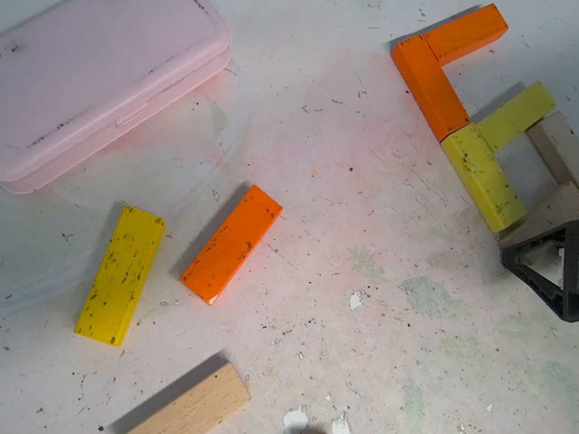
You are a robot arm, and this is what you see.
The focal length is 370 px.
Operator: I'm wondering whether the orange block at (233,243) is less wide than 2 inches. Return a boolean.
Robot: True
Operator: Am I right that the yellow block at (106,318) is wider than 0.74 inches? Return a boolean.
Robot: True
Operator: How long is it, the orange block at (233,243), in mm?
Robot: Best guess, 86 millimeters.
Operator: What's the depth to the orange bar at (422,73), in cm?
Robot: It's 32.2 centimeters away.
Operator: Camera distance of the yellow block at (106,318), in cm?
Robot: Approximately 24.5 centimeters.
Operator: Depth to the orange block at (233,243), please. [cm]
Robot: 26.8 centimeters, roughly.
